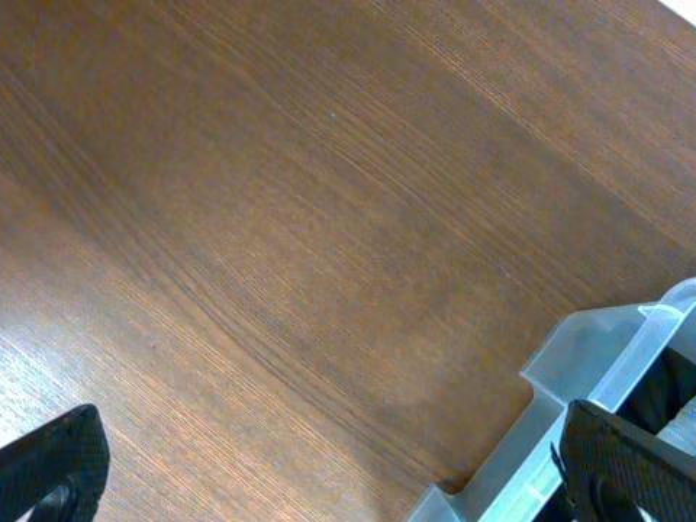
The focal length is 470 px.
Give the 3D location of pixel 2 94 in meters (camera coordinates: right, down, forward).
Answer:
(-0.275, -0.132, 0.365)

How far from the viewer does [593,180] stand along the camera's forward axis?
365 millimetres

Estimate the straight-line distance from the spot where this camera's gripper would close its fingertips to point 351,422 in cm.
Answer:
26.9

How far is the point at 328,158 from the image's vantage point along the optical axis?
36.4 centimetres

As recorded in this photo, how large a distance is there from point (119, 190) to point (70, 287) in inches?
3.29

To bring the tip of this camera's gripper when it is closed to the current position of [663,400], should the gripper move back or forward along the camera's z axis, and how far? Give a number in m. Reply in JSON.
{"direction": "forward", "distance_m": 0.184}

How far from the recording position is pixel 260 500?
0.34 metres

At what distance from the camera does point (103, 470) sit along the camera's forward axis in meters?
0.09

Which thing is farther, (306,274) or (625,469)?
(306,274)

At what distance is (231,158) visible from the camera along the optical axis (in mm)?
363

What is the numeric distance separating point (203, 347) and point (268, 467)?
102 millimetres

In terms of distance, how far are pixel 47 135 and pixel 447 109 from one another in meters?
0.32

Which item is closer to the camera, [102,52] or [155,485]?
[155,485]

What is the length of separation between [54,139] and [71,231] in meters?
0.07

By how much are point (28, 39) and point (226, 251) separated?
0.778ft

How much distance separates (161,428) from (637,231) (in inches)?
15.35

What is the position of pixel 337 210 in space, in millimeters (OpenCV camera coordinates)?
(-9, -38, 361)

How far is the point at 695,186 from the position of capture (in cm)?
36.5

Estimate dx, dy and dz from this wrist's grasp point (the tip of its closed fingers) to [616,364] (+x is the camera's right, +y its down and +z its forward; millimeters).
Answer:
(130, 15, 129)

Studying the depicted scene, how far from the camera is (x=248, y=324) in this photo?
1.161 feet

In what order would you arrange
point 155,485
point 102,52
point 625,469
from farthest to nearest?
1. point 102,52
2. point 155,485
3. point 625,469

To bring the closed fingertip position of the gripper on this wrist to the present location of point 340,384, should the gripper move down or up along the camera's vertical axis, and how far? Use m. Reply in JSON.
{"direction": "down", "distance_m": 0.059}

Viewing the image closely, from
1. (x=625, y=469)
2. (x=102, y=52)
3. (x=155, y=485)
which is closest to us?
(x=625, y=469)

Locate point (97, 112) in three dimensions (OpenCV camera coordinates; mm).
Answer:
(-197, -117, 365)

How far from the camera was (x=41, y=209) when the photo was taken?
1.177 feet

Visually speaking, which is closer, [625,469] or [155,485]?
[625,469]

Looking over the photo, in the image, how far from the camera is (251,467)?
34.6 cm
